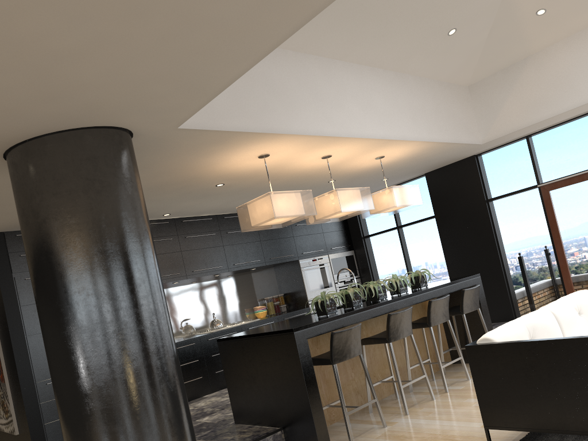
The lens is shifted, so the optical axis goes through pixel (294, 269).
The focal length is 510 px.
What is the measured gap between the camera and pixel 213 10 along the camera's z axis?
7.79ft

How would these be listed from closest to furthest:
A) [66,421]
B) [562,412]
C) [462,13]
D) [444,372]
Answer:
[562,412] < [66,421] < [462,13] < [444,372]

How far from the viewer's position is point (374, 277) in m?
9.30

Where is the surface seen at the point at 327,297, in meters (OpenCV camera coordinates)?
(0.31, 0.26, 4.75)

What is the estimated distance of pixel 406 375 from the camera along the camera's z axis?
5.86 m

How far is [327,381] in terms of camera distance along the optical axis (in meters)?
5.05

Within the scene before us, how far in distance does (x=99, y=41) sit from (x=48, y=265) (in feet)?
5.18

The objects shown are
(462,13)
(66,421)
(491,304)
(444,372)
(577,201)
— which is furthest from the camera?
(491,304)

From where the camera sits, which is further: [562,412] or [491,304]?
[491,304]

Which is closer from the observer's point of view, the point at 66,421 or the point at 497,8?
the point at 66,421

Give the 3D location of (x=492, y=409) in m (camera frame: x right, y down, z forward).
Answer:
(1.32, 0.93, 3.36)

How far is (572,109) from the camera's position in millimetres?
6053

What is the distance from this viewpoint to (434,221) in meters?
8.27

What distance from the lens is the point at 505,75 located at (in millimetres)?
6523

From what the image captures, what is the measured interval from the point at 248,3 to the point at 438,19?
3562mm

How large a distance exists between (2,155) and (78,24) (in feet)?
5.55

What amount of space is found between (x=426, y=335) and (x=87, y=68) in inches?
192

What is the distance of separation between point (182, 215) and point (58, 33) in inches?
192

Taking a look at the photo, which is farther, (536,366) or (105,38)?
(536,366)

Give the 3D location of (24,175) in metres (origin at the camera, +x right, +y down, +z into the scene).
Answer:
(-1.80, -0.62, 3.39)

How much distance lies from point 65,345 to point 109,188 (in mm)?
1080

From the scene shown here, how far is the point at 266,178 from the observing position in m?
6.02

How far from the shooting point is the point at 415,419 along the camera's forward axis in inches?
179
